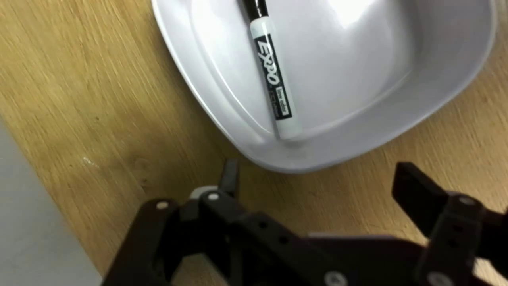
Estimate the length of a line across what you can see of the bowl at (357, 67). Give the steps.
True span: about 16.2 cm
Edges: (188, 86), (466, 86)
Span in pixels = 466 - 188 = 278 px
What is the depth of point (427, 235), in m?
0.133
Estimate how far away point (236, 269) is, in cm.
10.1
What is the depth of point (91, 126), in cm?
25.7
